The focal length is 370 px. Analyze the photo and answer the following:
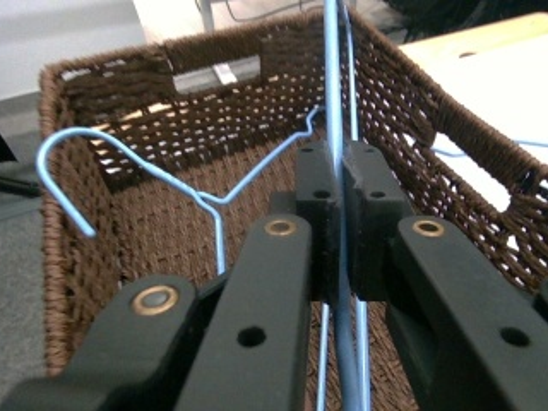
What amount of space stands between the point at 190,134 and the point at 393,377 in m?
0.273

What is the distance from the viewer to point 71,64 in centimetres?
29.4

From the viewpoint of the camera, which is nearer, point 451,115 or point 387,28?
point 451,115

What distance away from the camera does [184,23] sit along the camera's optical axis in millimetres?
1917

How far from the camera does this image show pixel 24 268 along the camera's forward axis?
1078 mm

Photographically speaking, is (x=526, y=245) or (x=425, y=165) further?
(x=425, y=165)

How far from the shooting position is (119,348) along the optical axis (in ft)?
0.181

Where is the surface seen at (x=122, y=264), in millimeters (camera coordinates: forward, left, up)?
(301, 117, -46)

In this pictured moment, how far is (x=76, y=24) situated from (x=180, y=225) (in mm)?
1405

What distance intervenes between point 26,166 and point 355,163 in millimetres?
1528

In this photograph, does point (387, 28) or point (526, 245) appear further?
point (387, 28)

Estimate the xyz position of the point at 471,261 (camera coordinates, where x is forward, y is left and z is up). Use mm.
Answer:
(65, -36, -10)

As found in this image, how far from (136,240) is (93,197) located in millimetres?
51

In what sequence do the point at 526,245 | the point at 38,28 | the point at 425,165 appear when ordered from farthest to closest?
the point at 38,28, the point at 425,165, the point at 526,245

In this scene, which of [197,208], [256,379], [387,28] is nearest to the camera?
[256,379]

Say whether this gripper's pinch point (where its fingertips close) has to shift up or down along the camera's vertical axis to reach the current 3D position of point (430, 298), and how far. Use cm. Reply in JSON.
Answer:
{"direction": "down", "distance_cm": 2.1}

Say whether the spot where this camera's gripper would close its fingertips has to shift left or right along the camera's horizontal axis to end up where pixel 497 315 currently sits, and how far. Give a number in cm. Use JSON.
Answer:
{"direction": "right", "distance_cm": 1.9}

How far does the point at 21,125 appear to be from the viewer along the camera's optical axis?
148.6 centimetres

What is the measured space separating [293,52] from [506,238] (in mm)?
244

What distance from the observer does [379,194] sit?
0.085 meters

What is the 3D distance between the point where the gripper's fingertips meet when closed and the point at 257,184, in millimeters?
249

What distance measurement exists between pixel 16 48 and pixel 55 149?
4.721 ft

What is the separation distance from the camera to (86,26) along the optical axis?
1.416m

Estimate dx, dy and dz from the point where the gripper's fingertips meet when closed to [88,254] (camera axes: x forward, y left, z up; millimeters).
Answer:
(115, 120, -32)

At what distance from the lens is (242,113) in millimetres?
377

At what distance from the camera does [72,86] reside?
0.976 feet

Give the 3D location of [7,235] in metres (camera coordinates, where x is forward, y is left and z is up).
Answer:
(1.155, 0.773, -0.088)
